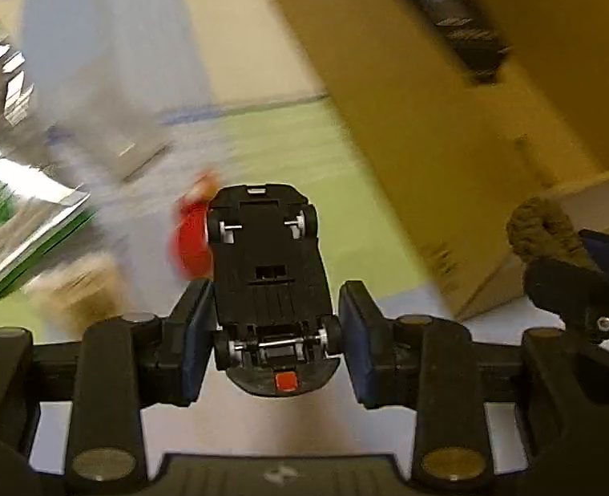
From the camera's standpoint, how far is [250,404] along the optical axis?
314 millimetres

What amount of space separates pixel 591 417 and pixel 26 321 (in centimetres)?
30.8

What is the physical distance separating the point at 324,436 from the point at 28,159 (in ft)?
0.760

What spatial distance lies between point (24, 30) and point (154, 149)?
0.557 ft

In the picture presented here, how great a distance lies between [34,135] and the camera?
1.176ft

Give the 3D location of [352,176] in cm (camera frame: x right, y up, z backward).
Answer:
(3.4, 5.0, -41.9)

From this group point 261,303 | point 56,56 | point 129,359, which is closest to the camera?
point 129,359

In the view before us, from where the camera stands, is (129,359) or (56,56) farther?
(56,56)

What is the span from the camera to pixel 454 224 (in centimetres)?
33.3

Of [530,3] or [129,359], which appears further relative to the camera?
[530,3]

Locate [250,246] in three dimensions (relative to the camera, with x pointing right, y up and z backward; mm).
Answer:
(-15, 0, -161)

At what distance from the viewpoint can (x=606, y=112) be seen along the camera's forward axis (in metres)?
0.444

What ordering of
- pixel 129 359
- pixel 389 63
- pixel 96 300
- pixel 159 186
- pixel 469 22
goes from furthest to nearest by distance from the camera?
1. pixel 469 22
2. pixel 159 186
3. pixel 389 63
4. pixel 96 300
5. pixel 129 359

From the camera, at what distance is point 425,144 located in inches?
13.38

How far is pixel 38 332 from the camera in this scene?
0.308 m

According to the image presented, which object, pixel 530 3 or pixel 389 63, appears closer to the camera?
pixel 389 63

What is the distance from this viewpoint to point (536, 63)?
503 millimetres

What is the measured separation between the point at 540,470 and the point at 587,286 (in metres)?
0.131

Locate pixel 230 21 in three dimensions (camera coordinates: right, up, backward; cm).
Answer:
(-6.3, 19.3, -48.4)

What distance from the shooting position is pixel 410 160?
0.360 m

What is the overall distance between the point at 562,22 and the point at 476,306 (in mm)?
276

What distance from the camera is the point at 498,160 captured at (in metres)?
0.282

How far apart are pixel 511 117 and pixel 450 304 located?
0.696 ft
